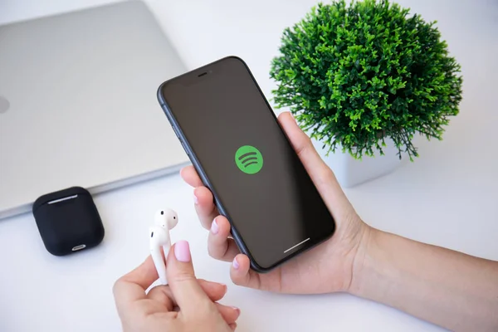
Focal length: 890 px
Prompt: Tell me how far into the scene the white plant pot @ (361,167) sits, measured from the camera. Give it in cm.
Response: 70.8

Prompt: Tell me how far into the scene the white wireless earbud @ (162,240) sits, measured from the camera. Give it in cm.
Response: 58.4

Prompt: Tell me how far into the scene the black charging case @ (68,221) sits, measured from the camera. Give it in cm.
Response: 66.5

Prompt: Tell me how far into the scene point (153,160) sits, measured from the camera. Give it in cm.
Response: 71.9

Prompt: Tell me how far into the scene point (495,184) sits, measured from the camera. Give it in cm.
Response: 72.6

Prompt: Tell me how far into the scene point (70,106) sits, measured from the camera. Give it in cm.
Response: 74.7

